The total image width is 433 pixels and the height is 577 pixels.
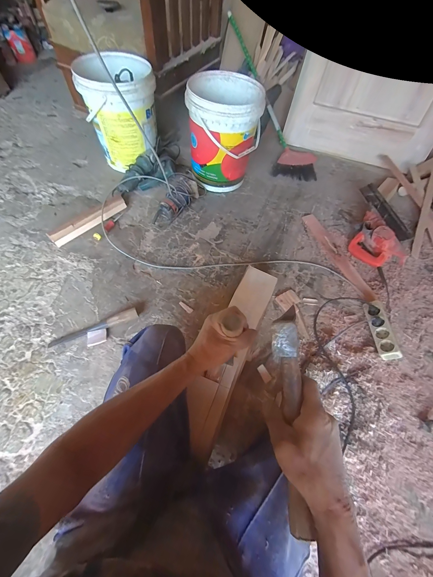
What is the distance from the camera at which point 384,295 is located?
34.29 inches

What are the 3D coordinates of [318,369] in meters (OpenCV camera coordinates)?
(0.305, 0.244, 0.705)

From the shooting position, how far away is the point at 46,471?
0.288m

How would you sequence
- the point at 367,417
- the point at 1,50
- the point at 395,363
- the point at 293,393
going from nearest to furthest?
1. the point at 293,393
2. the point at 367,417
3. the point at 395,363
4. the point at 1,50

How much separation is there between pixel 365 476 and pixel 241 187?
1182 mm

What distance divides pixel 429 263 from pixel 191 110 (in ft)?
3.782

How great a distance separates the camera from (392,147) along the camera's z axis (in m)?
1.261

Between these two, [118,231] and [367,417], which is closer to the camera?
[367,417]

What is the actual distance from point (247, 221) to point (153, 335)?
0.714 metres

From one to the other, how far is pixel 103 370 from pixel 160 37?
140.0cm

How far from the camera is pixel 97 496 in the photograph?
0.367 meters

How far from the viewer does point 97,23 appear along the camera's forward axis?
3.397 ft

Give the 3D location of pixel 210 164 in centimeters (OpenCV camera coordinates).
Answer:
(-2.6, -54.4, 103.0)

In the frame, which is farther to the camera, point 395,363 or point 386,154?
point 386,154

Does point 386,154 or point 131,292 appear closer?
point 131,292

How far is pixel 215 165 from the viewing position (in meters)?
1.037

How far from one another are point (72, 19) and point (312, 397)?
5.820 ft

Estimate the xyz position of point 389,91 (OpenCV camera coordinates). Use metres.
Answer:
(0.866, -0.988, 1.183)

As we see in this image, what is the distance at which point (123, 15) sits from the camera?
1.027 meters

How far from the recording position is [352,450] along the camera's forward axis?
626 millimetres

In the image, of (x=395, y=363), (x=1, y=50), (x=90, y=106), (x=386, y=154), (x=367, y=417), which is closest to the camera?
(x=367, y=417)

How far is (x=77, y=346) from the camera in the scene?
2.416 feet

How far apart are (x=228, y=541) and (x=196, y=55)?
1.870 metres
